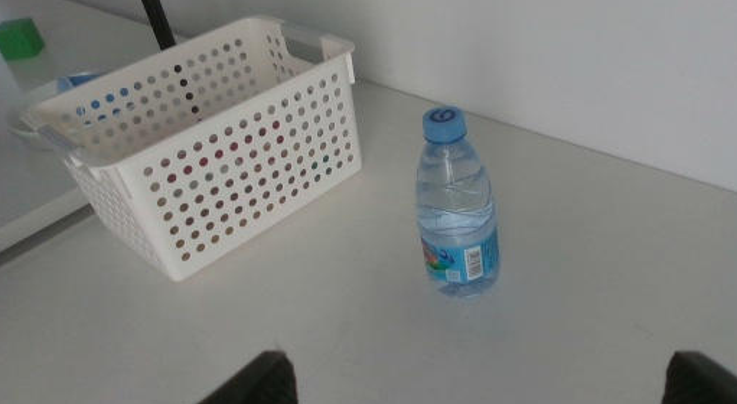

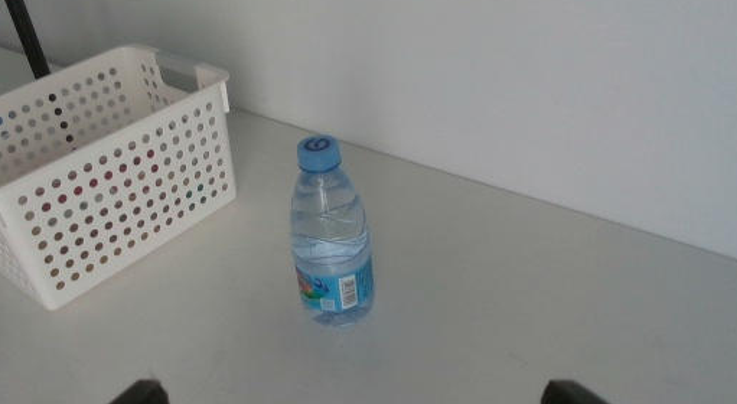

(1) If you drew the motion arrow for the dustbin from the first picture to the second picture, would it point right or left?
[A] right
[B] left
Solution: [B] left
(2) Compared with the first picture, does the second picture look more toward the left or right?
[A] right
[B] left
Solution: [A] right
